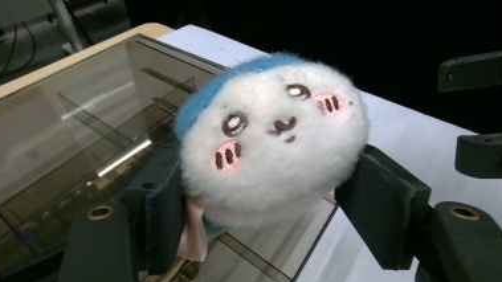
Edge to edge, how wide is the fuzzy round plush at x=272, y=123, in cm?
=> Width-wise, the fuzzy round plush at x=272, y=123 comes in at 6.0 cm.
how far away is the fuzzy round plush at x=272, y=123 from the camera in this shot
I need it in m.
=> The estimated depth of the fuzzy round plush at x=272, y=123 from the camera is 0.083 m.
